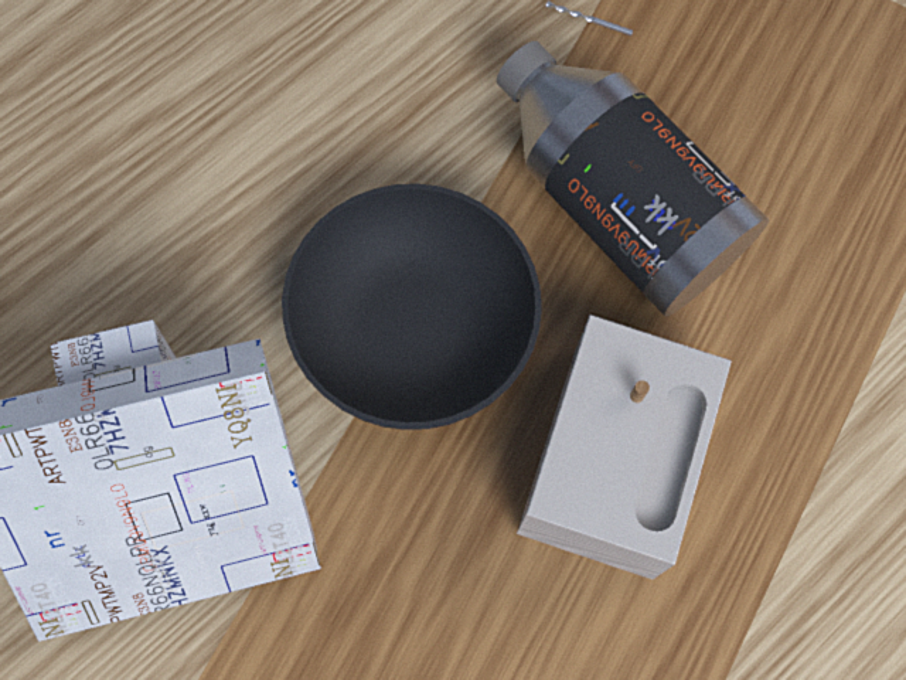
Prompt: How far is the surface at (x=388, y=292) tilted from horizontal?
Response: 0 deg

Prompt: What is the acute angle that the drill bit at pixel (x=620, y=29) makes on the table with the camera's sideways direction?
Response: 21 deg

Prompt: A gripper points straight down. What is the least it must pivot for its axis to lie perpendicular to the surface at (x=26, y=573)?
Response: 55 deg

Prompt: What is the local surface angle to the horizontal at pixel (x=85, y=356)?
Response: 0 deg

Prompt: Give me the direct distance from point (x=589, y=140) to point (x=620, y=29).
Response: 121 mm

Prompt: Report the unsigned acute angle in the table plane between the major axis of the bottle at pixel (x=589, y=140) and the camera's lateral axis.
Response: 49 deg

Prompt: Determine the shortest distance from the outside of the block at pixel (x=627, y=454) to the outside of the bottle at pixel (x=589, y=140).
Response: 21 mm

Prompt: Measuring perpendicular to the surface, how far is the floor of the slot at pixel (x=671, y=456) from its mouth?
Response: 9 mm

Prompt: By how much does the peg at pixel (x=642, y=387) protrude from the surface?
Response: 15 mm

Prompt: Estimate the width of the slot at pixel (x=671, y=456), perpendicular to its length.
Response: 19 mm

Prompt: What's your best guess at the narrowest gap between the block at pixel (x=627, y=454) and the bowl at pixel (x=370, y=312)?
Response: 20 mm

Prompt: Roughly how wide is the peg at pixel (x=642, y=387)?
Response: 7 mm

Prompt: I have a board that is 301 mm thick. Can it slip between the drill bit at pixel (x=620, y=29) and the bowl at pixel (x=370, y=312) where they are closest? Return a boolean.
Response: false

